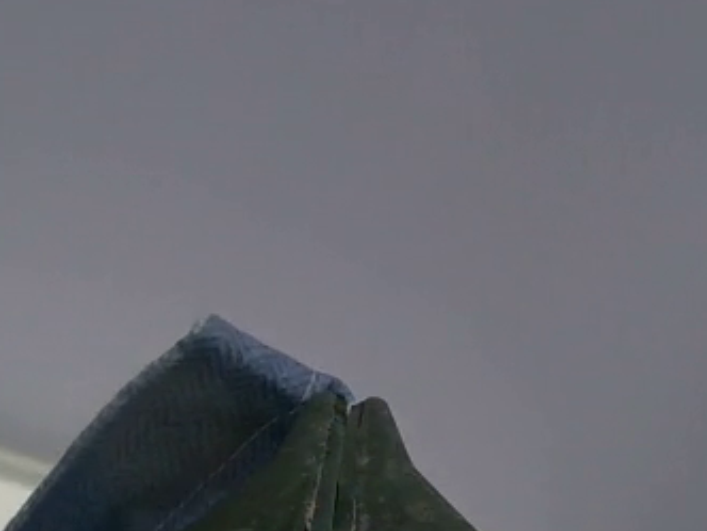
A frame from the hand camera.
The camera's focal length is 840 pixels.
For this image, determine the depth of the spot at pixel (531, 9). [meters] 0.555 meters.
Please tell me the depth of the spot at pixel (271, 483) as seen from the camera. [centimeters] 10.1 centimeters.
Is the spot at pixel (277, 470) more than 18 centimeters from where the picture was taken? No.
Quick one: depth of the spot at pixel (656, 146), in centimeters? 62.2 centimeters.
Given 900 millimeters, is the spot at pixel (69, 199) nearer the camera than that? Yes.
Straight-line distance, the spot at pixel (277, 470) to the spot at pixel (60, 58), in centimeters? 50.1 centimeters.
